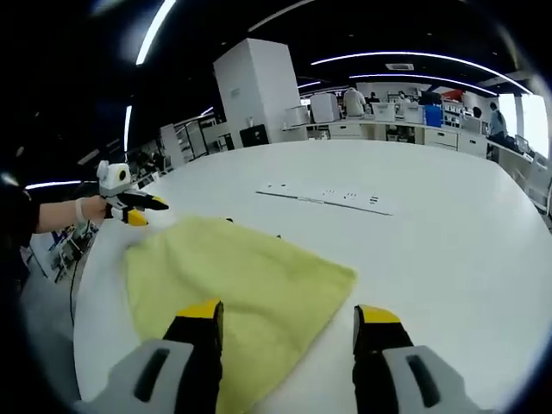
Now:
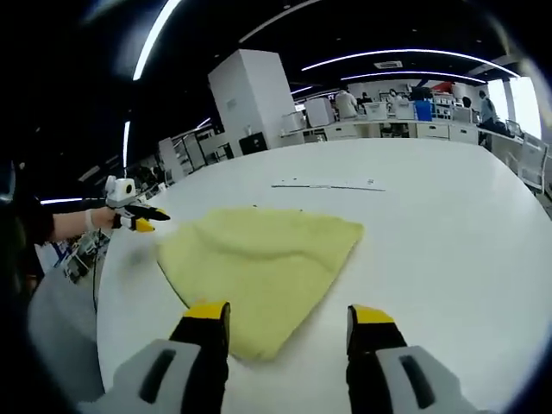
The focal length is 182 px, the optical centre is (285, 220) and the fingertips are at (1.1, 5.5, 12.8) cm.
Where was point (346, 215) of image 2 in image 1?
[337, 241]
